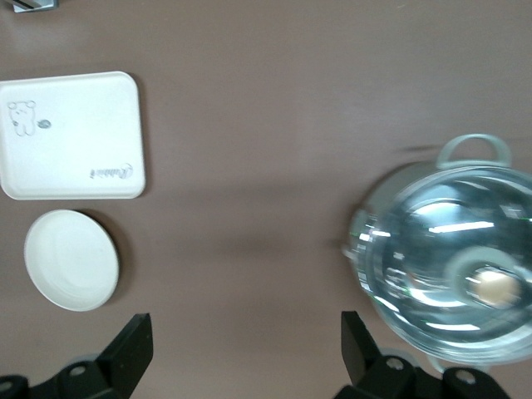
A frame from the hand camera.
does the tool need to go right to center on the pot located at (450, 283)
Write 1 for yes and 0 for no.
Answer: 1
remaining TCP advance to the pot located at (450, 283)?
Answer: Something like 175 millimeters.
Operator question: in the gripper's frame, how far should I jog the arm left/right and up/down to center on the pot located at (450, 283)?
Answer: Move 209 millimeters to the right and 50 millimeters down.
